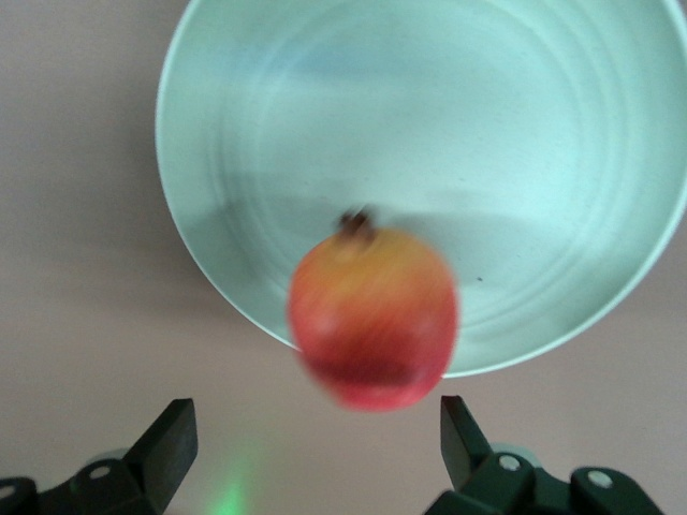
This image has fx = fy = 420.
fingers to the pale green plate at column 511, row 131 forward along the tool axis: 0.033 m
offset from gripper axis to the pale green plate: 0.085 m to the right, 0.114 m up
